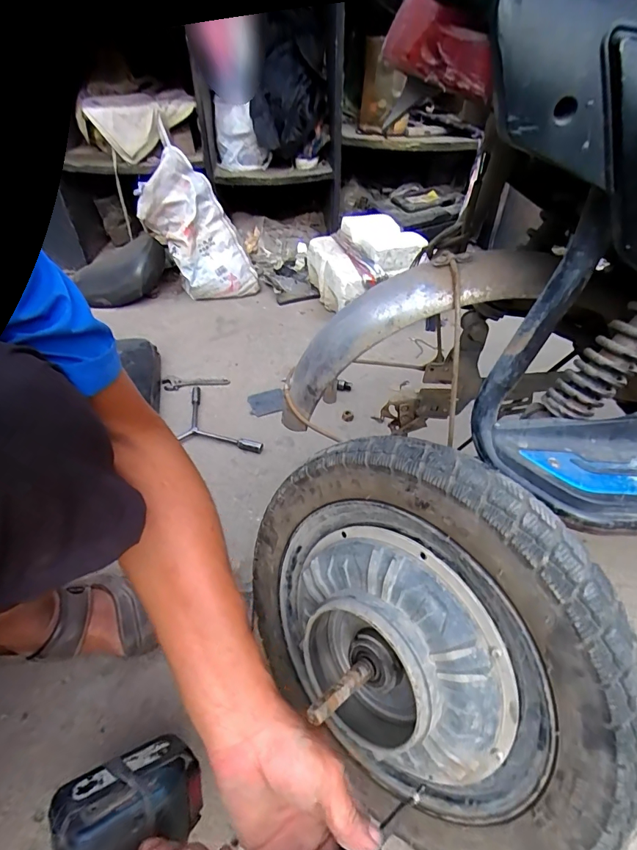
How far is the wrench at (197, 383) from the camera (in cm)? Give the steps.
Edge pixels: (161, 384), (229, 384)
Physical size parallel to the image plane: about 15.0 cm
Size in the image = 229 - 161 = 68 px
Focal length: about 420 px
Distance from the camera = focal length * physical size / size in the image = 420 * 15.0 / 68 = 92.6 cm
